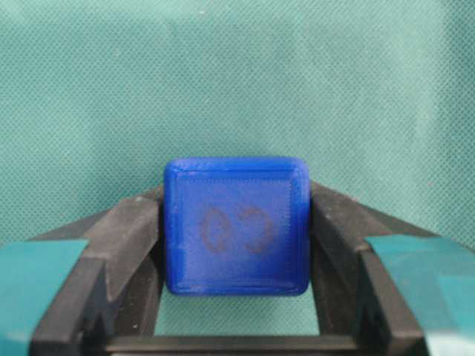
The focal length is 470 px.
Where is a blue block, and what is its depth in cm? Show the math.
Pixel: (236, 211)
Opposite edges: (165, 226), (307, 226)
Size in pixels = 307 − 165 = 142 px
Actual size ≈ 4.0 cm
Depth = focal length × actual size / size in pixels = 470 × 4.0 / 142 = 13.2 cm
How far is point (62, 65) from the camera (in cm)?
16.7
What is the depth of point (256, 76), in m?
0.167
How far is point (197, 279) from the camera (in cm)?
13.3
